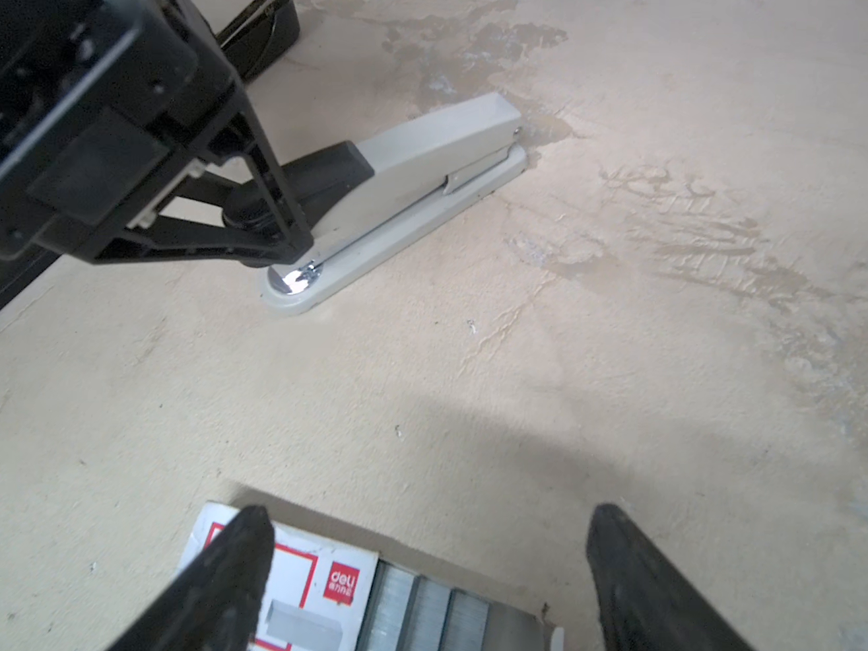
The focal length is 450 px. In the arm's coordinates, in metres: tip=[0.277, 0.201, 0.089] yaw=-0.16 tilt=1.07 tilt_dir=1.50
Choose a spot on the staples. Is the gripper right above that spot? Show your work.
Staples: at (421, 625)
Spot straight below the gripper: (459, 564)
Offset right in the picture ≈ -0.013 m
Offset up in the picture ≈ -0.016 m
Picture right, in the arm's axes = (cos(yaw), sin(yaw)) = (cos(-0.16), sin(-0.16)) = (0.987, -0.159)
Picture up, in the arm's axes = (-sin(yaw), cos(yaw)) = (0.159, 0.987)
Move = offset right × picture right + offset up × picture up = -0.013 × (0.987, -0.159) + (-0.016) × (0.159, 0.987) = (-0.015, -0.014) m
New position = tip + move = (0.277, 0.201) + (-0.015, -0.014) = (0.262, 0.187) m
Distance to move = √((-0.015)² + (-0.014)²) = 0.021 m
Lined up (within 0.02 m)? 0.021 ≥ 0.02, so no
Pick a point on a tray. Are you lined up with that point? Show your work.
Tray: at (531, 642)
Spot straight below the gripper: (459, 564)
Offset right in the picture ≈ 0.022 m
Offset up in the picture ≈ -0.021 m
Picture right, in the arm's axes = (cos(yaw), sin(yaw)) = (cos(-0.16), sin(-0.16)) = (0.987, -0.159)
Picture up, in the arm's axes = (-sin(yaw), cos(yaw)) = (0.159, 0.987)
Move = offset right × picture right + offset up × picture up = 0.022 × (0.987, -0.159) + (-0.021) × (0.159, 0.987) = (0.018, -0.024) m
New position = tip + move = (0.277, 0.201) + (0.018, -0.024) = (0.295, 0.177) m
Distance to move = √(0.018² + (-0.024)²) = 0.030 m
Lined up (within 0.02 m)? 0.030 ≥ 0.02, so no
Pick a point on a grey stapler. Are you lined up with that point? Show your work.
Grey stapler: at (421, 166)
Spot straight below the gripper: (459, 564)
Offset right in the picture ≈ -0.007 m
Offset up in the picture ≈ 0.146 m
Picture right, in the arm's axes = (cos(yaw), sin(yaw)) = (cos(-0.16), sin(-0.16)) = (0.987, -0.159)
Picture up, in the arm's axes = (-sin(yaw), cos(yaw)) = (0.159, 0.987)
Move = offset right × picture right + offset up × picture up = -0.007 × (0.987, -0.159) + 0.146 × (0.159, 0.987) = (0.016, 0.145) m
New position = tip + move = (0.277, 0.201) + (0.016, 0.145) = (0.293, 0.346) m
Distance to move = √(0.016² + 0.145²) = 0.146 m
Lined up (within 0.02 m)? 0.146 ≥ 0.02, so no
